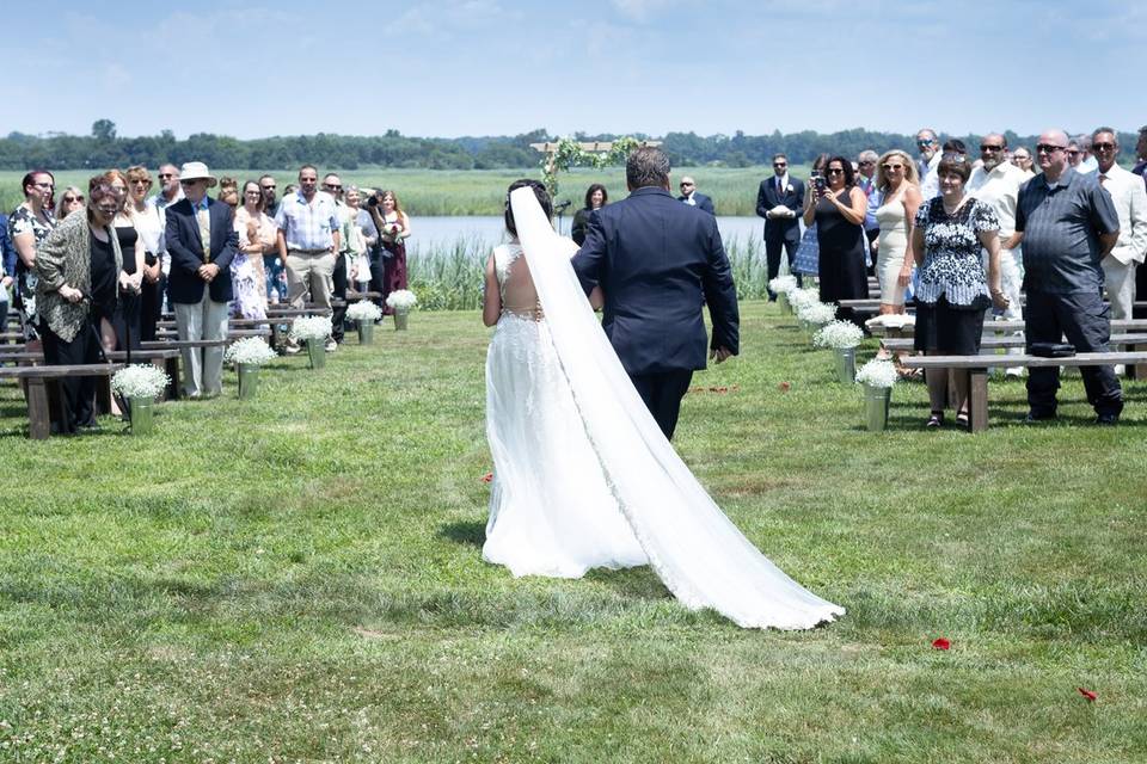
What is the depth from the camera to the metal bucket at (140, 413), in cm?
1369.5
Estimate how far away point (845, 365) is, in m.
15.977
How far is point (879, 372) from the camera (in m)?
12.703
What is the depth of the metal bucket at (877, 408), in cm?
1300.0
